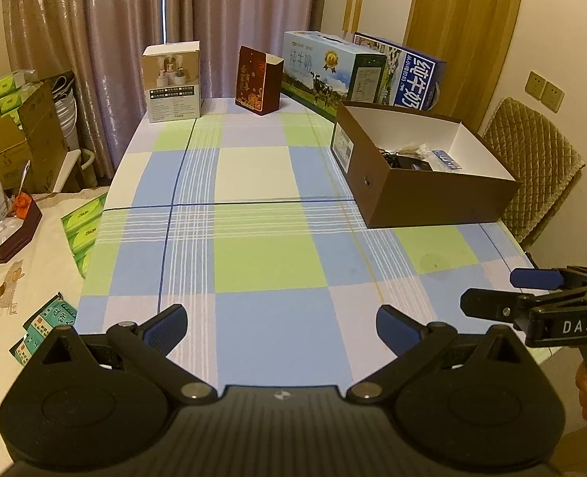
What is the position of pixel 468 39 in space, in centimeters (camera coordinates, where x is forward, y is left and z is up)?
(69.7, -61.9, 68.8)

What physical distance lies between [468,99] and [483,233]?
0.73 m

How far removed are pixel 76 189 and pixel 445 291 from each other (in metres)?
1.56

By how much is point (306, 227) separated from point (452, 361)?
38.5cm

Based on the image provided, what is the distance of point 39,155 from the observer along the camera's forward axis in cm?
77.9

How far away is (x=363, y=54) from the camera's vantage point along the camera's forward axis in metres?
0.57

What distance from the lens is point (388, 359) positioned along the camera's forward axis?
321 mm

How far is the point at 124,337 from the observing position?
0.08m

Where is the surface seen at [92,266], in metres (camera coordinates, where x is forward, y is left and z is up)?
(0.352, 0.293, -0.042)

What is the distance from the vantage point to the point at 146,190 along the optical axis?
1.542 feet

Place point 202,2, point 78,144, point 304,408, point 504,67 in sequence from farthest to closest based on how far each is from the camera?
1. point 78,144
2. point 202,2
3. point 504,67
4. point 304,408

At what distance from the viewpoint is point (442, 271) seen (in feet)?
1.40

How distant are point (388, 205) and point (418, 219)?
8.2 cm

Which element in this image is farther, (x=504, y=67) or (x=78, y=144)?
(x=78, y=144)

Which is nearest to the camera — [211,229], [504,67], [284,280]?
[284,280]

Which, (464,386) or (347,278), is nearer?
(464,386)

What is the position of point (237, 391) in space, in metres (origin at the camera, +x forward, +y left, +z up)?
(0.059, 0.013, -0.035)

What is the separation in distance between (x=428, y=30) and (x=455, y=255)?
73.0 centimetres

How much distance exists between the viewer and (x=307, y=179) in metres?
0.54

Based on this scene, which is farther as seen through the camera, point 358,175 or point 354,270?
point 358,175

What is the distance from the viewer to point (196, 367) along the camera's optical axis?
289 mm

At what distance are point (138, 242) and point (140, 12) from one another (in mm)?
1368

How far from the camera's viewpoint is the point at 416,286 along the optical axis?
0.40 m
